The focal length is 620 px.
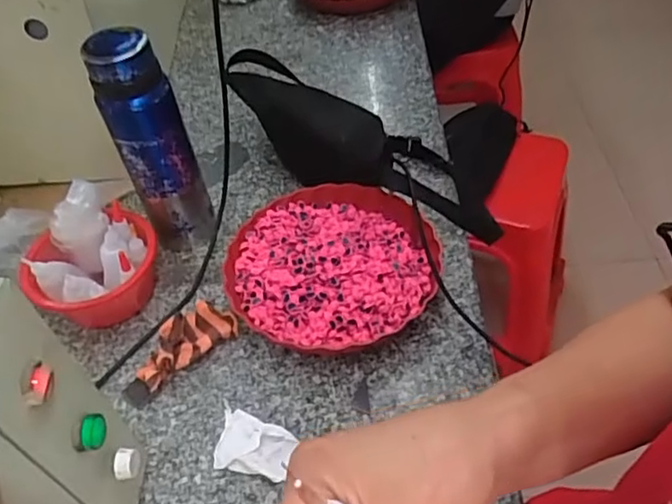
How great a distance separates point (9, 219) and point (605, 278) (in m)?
1.440

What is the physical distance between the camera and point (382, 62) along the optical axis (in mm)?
1063

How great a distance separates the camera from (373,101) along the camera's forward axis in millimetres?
990

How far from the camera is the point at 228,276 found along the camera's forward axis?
725mm

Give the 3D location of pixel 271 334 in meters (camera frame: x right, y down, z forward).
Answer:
(-0.071, 0.091, 0.682)

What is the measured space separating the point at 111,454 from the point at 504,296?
1.238 metres

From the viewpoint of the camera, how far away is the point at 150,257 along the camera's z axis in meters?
0.719

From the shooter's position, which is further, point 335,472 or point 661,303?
point 661,303

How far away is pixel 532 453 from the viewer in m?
0.259

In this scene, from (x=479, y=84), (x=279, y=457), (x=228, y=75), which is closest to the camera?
(x=279, y=457)

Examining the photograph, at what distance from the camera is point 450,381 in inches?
25.38

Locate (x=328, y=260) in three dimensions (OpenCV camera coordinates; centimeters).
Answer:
(-0.8, 1.0, 69.7)

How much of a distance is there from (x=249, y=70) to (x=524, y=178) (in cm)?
62.1

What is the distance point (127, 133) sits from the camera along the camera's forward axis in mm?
675

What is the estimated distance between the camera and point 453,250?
76.2 cm

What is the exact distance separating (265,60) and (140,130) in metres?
0.306

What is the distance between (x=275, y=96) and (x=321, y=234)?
0.243 meters

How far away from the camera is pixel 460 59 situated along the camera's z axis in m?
1.495

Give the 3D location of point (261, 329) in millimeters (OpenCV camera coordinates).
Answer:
(-82, 86, 684)

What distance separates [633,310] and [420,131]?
0.593 m

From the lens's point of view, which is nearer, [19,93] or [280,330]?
[280,330]

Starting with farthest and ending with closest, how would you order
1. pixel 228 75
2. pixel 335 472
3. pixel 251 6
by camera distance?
pixel 251 6
pixel 228 75
pixel 335 472
